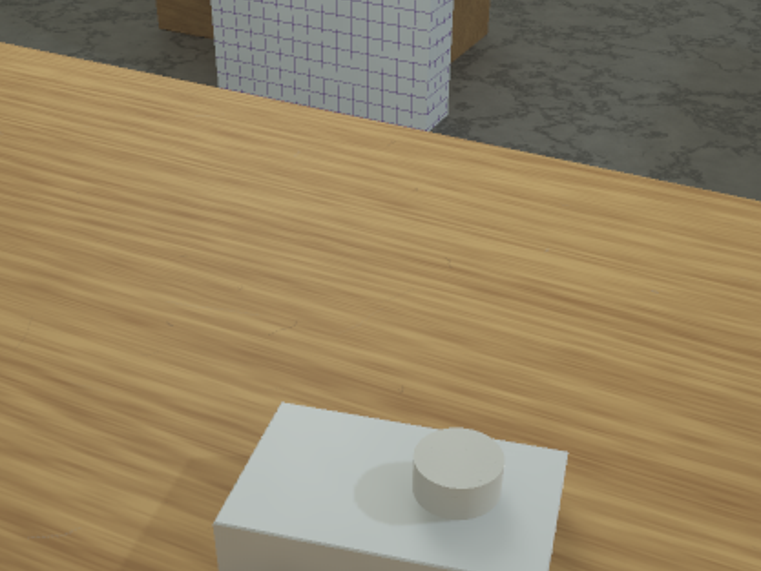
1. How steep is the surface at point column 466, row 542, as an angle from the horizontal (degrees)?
About 0 deg
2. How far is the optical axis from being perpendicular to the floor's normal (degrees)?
About 32 deg
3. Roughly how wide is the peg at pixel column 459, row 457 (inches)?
About 1 inch
